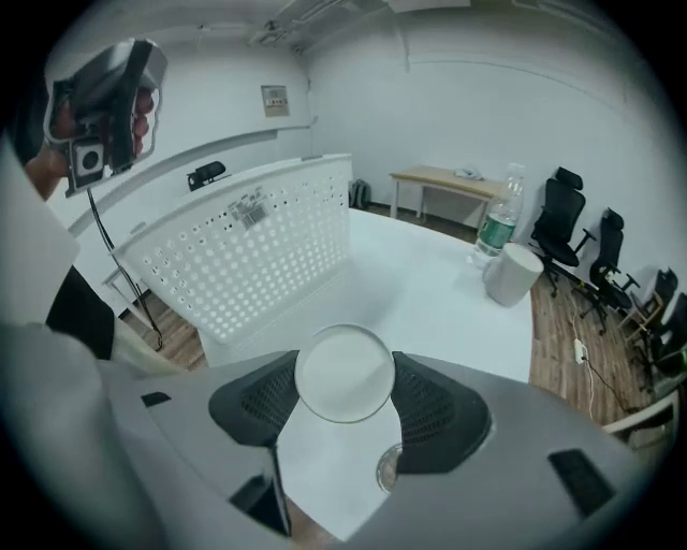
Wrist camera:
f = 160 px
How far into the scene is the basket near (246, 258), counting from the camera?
It's roughly 0.193 meters from the lens.
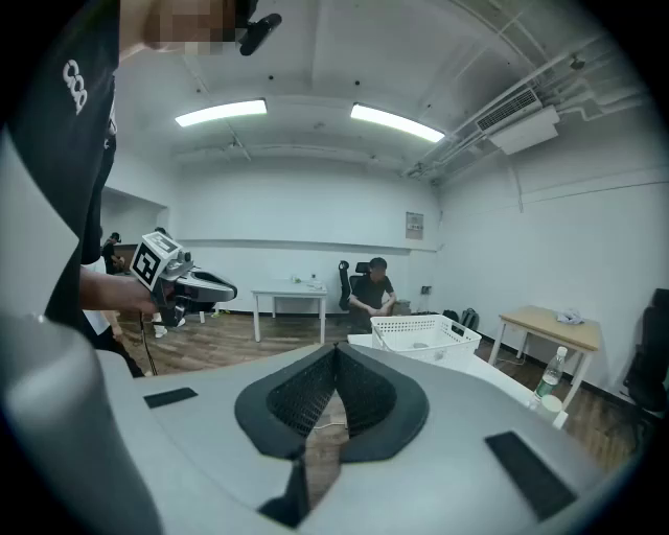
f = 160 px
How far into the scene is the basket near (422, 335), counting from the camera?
It's roughly 0.633 meters from the lens.
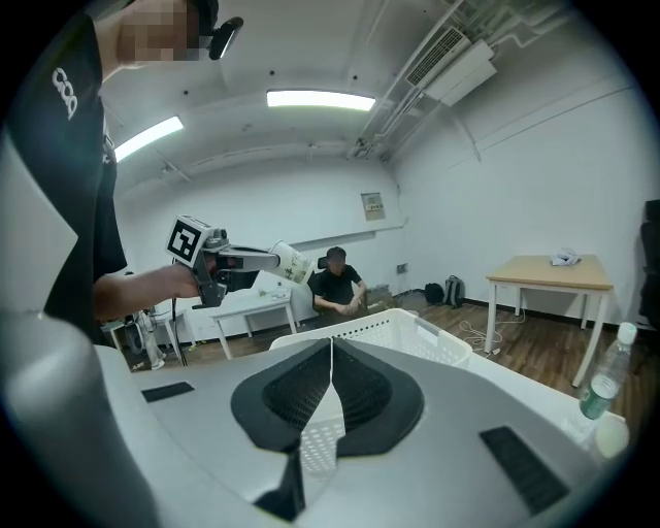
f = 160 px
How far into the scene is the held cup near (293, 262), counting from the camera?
It's roughly 0.291 meters from the lens.
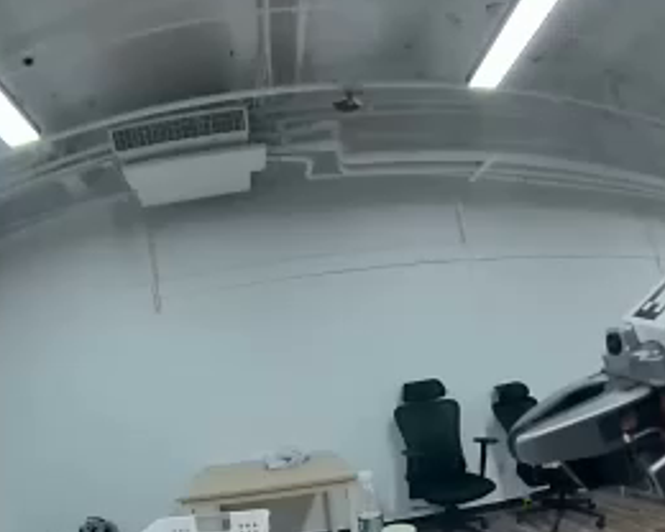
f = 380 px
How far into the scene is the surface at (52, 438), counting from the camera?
It's roughly 2.363 meters from the lens.
